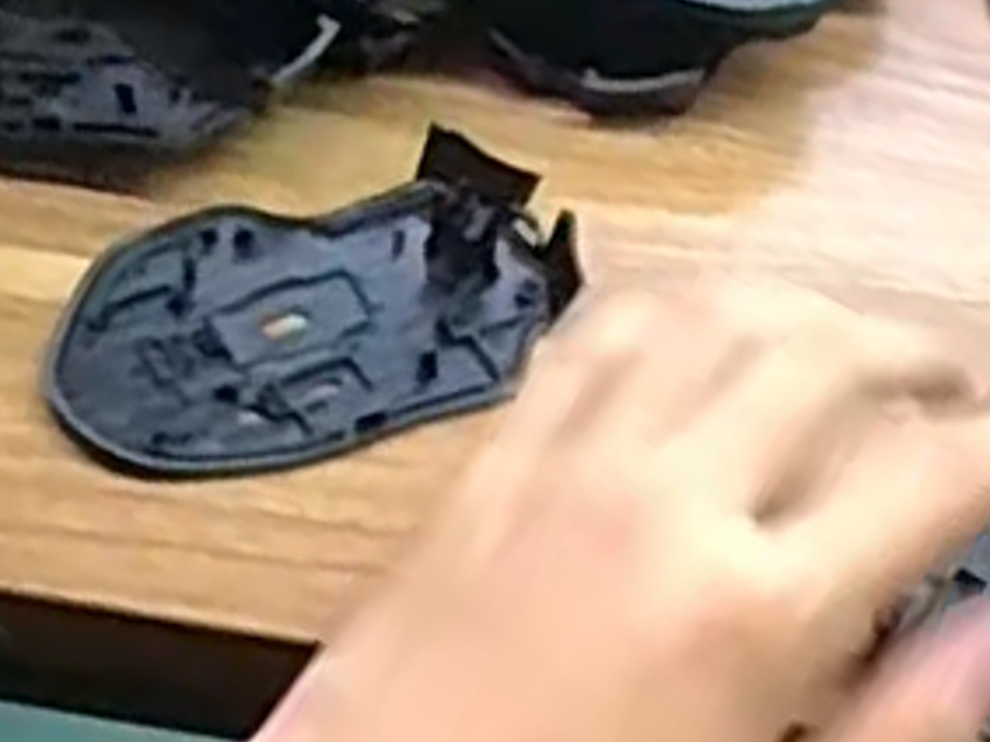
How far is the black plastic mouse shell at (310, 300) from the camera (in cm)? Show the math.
Opposite edges: (48, 411), (576, 226)
Actual size ≈ 12.2 cm
Apparent size = √((576 - 48)² + (411 - 226)²) = 559 px
Focal length ≈ 2050 px
Depth = focal length × actual size / apparent size = 2050 × 12.2 / 559 = 44.7 cm
